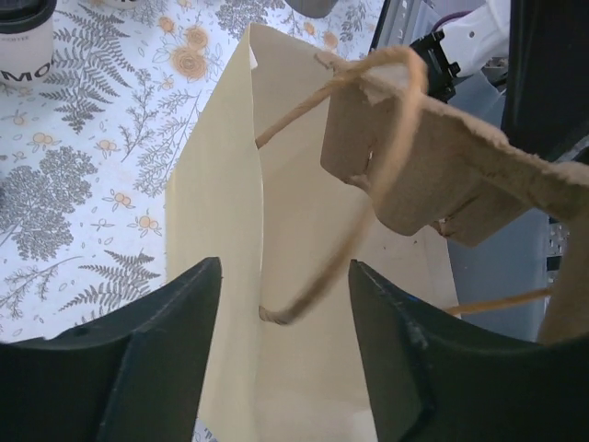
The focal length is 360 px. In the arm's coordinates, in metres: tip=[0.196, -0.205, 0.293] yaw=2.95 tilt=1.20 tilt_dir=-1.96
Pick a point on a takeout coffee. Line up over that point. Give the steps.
Takeout coffee: at (25, 18)
Where the gripper would land: (173, 302)
Gap right in the picture ≈ -0.151 m
Gap up in the picture ≈ 0.206 m
Picture right, in the arm's axes = (cos(yaw), sin(yaw)) = (cos(2.95), sin(2.95)) = (-0.982, 0.190)
Picture up, in the arm's axes = (-sin(yaw), cos(yaw)) = (-0.190, -0.982)
Move = gap right × picture right + gap up × picture up = -0.151 × (-0.982, 0.190) + 0.206 × (-0.190, -0.982) = (0.109, -0.231) m
Goal = tip + move = (0.196, -0.205) + (0.109, -0.231) = (0.305, -0.436) m
Length of the move = √(0.109² + (-0.231)²) = 0.255 m
Lined up before the move (within 0.02 m)? 0.255 ≥ 0.02, so no
